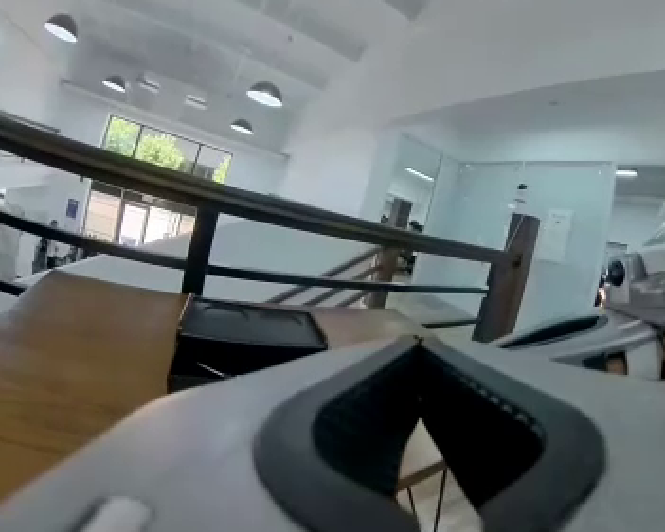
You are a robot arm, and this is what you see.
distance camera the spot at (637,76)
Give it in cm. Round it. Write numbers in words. seventy-three centimetres
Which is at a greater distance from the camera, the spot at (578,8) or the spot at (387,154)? the spot at (387,154)
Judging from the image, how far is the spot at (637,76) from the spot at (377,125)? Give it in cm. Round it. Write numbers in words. two hundred sixty-six centimetres
